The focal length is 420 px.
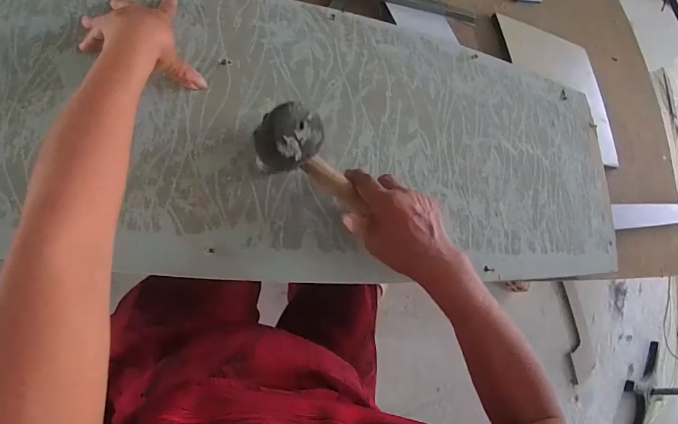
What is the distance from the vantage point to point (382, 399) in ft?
3.50

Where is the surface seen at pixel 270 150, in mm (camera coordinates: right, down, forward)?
(-61, -55, 376)

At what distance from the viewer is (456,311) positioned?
375mm

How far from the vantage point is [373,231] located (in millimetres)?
406

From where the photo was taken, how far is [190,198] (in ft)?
1.31

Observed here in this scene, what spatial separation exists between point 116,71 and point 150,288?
309mm

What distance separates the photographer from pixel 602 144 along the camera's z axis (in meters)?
0.76

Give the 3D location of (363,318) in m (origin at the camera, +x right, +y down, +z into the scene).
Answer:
(0.040, 0.156, 0.611)

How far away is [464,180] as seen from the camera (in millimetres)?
554

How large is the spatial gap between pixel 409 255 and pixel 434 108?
26.4cm

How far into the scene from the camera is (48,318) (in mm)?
176

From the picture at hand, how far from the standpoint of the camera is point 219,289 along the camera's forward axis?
0.53m

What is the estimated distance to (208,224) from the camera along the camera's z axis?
40.1 cm

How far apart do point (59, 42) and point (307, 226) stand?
354 mm

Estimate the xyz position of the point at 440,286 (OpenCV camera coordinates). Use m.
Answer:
(0.095, 0.068, 0.378)
